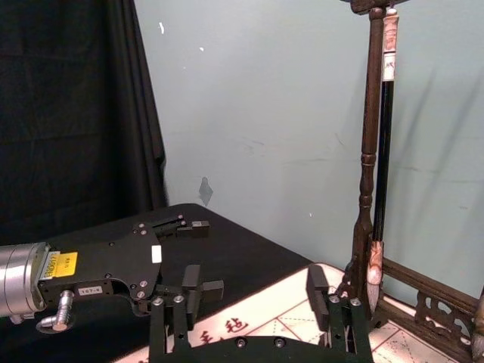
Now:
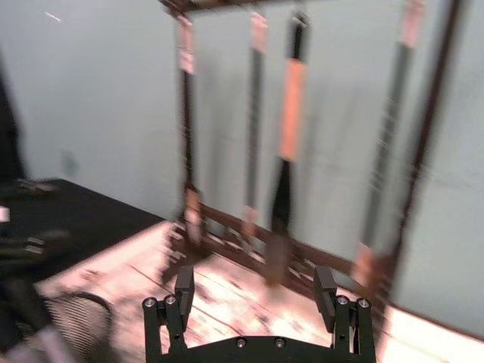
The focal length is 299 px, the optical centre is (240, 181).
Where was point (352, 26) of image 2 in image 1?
out of view
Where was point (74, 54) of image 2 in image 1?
[154, 62]
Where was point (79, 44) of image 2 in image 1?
[159, 51]
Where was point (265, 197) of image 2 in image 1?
hidden
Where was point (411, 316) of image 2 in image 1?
out of view
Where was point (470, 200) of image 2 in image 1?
out of view
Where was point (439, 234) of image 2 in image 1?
out of view
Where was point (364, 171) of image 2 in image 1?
out of view
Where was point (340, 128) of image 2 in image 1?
out of view
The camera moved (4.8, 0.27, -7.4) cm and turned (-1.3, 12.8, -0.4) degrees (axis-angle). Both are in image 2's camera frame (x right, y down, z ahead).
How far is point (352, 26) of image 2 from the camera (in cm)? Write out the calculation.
In image 1: out of view, so can't triangulate
Depth by eye ~ 34.9 cm
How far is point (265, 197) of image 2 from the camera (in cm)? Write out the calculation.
In image 1: hidden, so can't triangulate
Depth by eye ~ 48.7 cm
